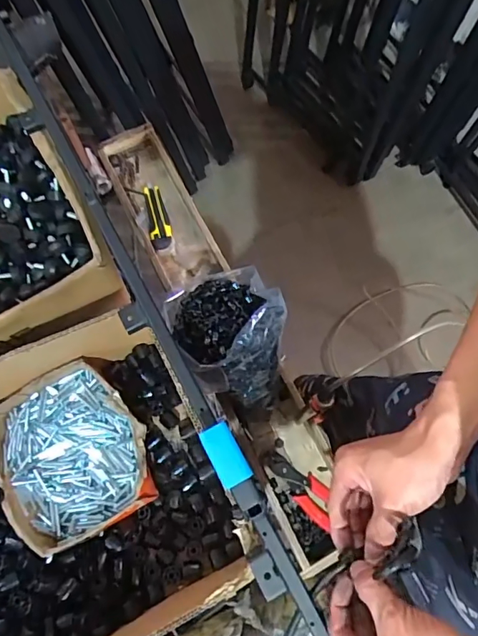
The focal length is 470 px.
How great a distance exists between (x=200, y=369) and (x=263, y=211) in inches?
43.44

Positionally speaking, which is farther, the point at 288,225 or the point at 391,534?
the point at 288,225

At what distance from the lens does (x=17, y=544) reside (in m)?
0.536

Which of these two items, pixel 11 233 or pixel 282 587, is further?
pixel 11 233

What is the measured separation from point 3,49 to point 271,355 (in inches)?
22.11

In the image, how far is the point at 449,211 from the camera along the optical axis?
1.652 m

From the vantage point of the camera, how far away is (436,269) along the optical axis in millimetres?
1627

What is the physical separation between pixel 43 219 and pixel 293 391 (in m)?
0.466

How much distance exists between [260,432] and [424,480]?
17.17 inches

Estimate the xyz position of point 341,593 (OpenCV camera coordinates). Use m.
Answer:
(0.086, 0.232, 0.397)

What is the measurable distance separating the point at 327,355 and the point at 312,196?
60.4cm

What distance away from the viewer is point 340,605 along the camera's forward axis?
393 millimetres

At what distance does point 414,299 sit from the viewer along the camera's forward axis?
4.769 ft

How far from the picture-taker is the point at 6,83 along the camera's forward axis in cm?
63.2

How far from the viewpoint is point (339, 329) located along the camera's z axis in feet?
4.745

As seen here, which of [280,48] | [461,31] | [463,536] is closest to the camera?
[463,536]

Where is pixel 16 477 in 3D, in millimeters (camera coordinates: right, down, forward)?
(-270, 194, 571)

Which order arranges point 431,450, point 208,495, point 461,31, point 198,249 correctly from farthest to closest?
point 461,31 → point 198,249 → point 208,495 → point 431,450

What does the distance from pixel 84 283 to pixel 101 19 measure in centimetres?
84.1

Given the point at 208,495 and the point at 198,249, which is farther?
the point at 198,249

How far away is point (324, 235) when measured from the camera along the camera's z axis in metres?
1.680

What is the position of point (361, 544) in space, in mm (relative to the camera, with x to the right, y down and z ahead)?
(111, 204, 426)

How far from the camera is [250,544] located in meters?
0.450
